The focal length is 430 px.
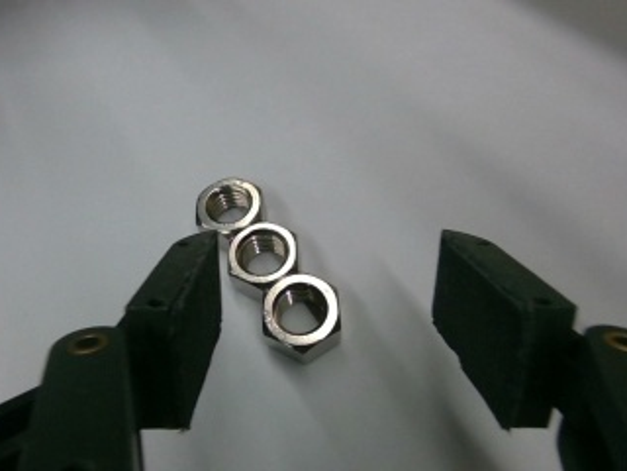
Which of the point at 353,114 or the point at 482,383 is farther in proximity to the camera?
the point at 353,114

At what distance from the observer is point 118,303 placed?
130 mm

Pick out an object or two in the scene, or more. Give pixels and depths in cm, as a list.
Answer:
- nuts [269,261]: 13.5 cm

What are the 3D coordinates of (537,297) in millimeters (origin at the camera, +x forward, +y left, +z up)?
(70, -36, -10)

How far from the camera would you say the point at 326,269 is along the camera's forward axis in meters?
0.132

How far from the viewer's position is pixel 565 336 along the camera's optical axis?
2.69 inches

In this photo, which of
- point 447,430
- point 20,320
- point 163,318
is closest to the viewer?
point 163,318

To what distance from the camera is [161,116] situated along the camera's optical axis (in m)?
0.172

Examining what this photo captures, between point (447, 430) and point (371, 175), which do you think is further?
point (371, 175)

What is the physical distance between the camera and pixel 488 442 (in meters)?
0.105

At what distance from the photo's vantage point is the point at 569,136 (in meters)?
0.153

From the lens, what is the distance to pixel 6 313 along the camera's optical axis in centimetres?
13.0

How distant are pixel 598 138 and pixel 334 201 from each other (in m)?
0.095

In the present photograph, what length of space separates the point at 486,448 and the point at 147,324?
0.284 ft

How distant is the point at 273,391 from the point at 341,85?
12.2cm

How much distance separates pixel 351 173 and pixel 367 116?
0.094 ft

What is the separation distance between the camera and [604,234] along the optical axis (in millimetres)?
132

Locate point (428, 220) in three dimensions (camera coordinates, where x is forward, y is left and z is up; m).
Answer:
(0.138, -0.036, 0.005)
